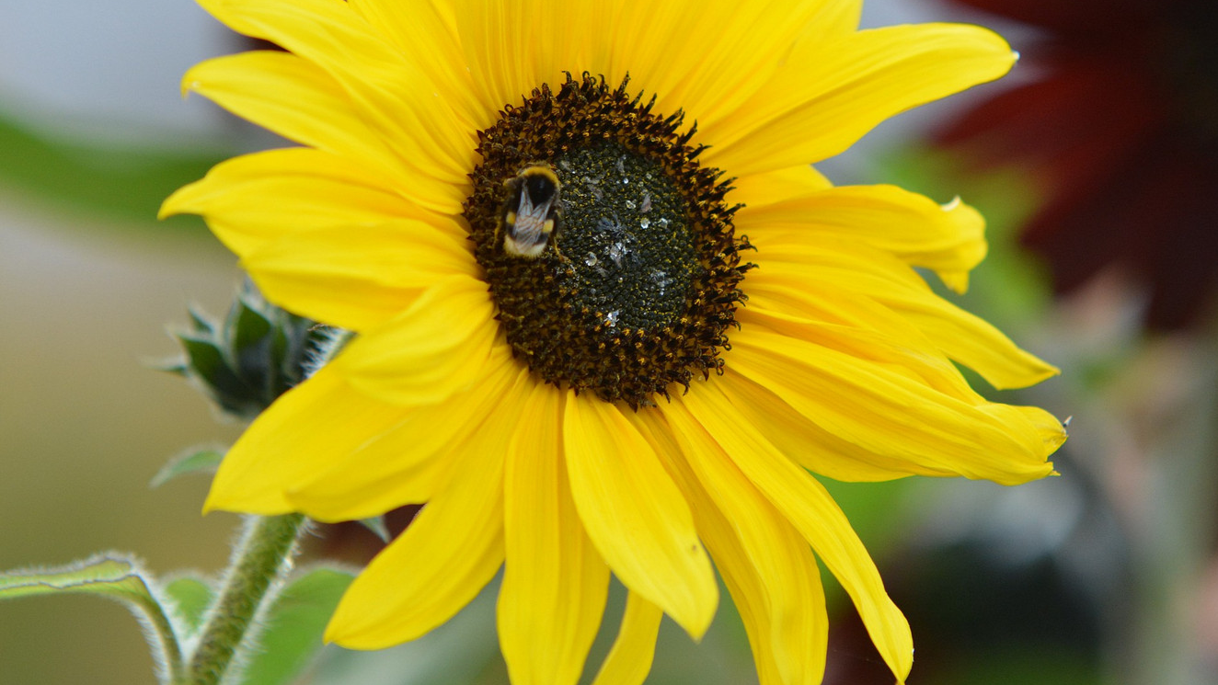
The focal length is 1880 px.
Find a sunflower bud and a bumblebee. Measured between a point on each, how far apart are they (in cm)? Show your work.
Sunflower bud: pixel (254, 353), depth ≈ 26.8 cm
Bumblebee: pixel (529, 211), depth ≈ 26.7 cm
Gap in the image plane ≈ 4.4 cm
Depth gap = 26.8 − 26.7 = 0.1 cm
Straight-line distance = √(gap in the image plane² + depth gap²) = √(4.4² + 0.1²) = 4.4 cm
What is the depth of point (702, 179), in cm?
29.8
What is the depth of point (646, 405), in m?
0.280
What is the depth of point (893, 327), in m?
0.282
